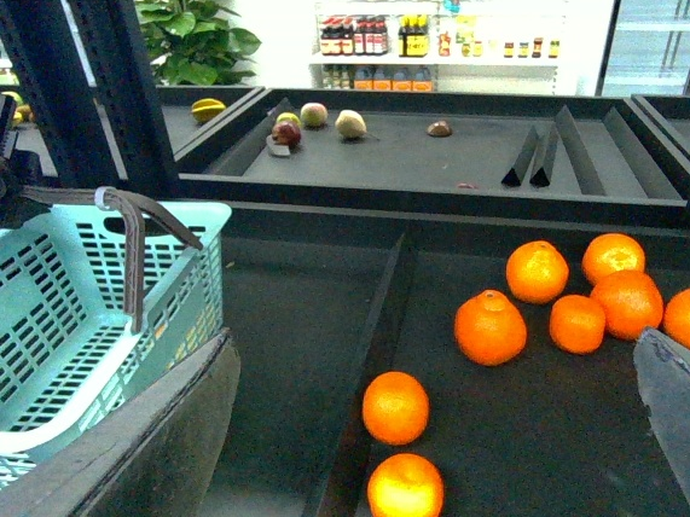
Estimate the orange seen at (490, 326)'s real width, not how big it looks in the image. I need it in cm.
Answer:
9.5 centimeters
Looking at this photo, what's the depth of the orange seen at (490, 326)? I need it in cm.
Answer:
62.9 centimeters
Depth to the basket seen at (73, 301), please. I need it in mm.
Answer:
722 millimeters
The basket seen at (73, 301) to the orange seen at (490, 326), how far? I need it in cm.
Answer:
61.8 centimeters
